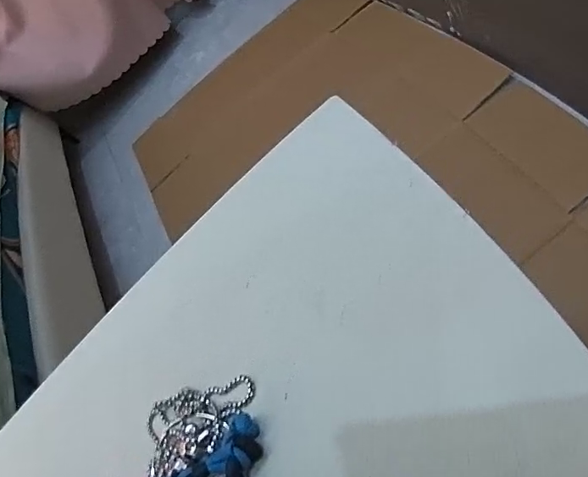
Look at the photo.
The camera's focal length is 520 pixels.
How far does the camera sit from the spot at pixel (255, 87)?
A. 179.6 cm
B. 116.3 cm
B
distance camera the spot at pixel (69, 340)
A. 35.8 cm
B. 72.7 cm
B
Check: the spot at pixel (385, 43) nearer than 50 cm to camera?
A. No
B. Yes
A
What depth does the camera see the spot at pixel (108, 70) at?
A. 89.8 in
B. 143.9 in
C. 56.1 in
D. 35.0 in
C
